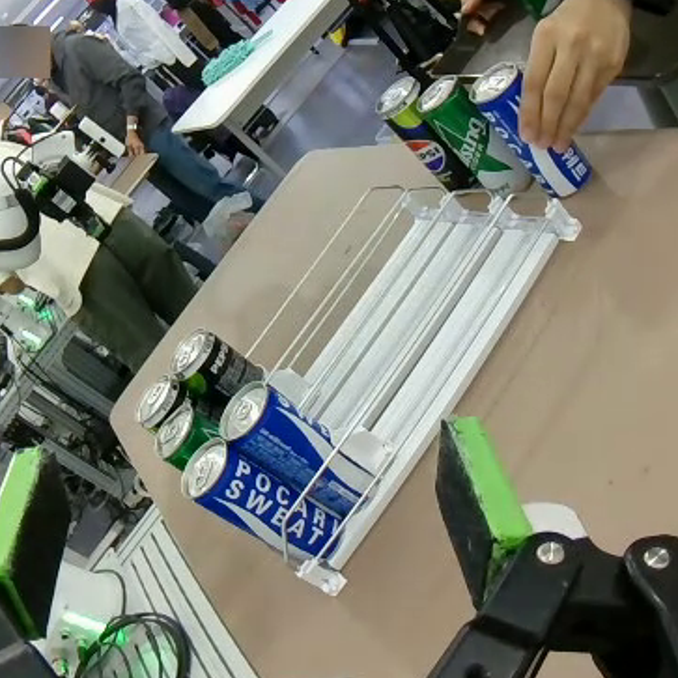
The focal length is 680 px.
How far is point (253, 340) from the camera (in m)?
0.883
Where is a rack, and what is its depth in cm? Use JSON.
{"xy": [437, 279], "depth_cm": 65.7}
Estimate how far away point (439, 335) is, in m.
0.601
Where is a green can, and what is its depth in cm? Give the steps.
Position in the image: (185, 430)
Edges: (162, 458), (203, 417)
Span in pixels = √((203 - 162)² + (458 - 417)²) = 58 px
Actual span ≈ 5.0 cm
Depth = focal length · actual span / span in pixels = 680 · 5.0 / 58 = 58.6 cm
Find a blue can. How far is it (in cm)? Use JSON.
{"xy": [264, 424], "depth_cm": 47.9}
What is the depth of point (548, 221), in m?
0.569
